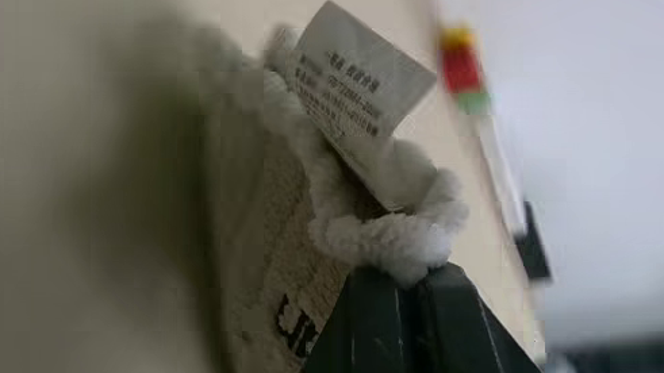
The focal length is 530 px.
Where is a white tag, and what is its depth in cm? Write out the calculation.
Location: (357, 84)
Endpoints: (334, 145), (400, 52)
Size in the image = sqrt((400 - 334)^2 + (145 - 52)^2) = 114 px
Physical size: about 2.1 cm
Depth = focal length * physical size / size in the image = 530 * 2.1 / 114 = 9.8 cm
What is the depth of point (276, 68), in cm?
13.1
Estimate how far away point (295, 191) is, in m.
0.110
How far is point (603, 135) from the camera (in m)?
0.829
